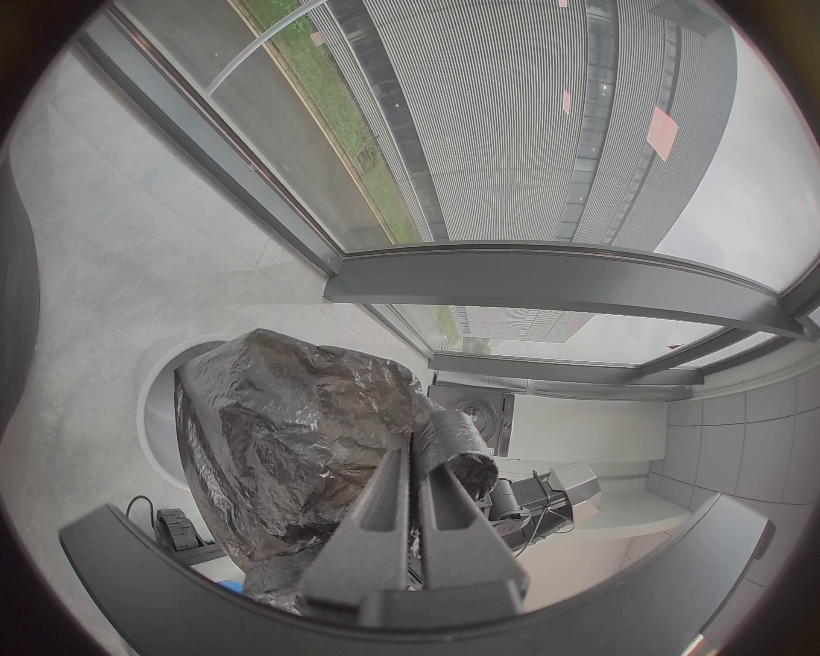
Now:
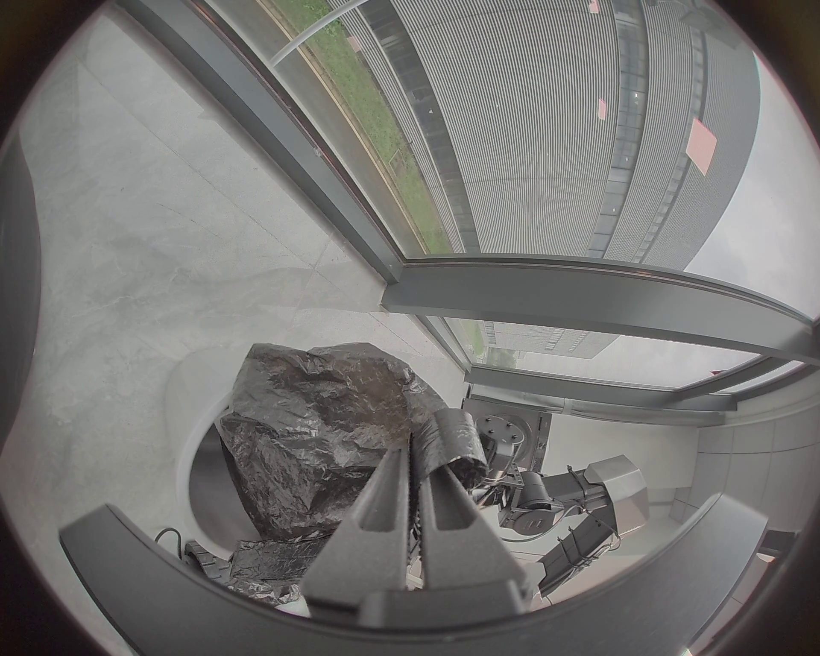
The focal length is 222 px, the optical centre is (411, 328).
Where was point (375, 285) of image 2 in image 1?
[316, 279]
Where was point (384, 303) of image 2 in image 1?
[327, 295]
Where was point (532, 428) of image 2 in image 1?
[496, 409]
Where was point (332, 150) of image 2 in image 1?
[265, 165]
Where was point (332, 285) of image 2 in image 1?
[273, 281]
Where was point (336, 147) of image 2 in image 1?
[268, 162]
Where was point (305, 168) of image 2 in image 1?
[241, 184]
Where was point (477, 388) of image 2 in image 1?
[441, 375]
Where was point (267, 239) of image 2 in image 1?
[213, 246]
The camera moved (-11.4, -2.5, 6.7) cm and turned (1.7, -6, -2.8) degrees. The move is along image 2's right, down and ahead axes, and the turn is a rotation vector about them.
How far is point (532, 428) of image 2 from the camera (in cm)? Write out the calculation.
In image 1: (496, 409)
Lens distortion: too large to triangulate
Estimated depth ≈ 170.8 cm
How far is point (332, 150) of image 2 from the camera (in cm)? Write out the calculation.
In image 1: (265, 165)
Lens distortion: too large to triangulate
Estimated depth ≈ 33.8 cm
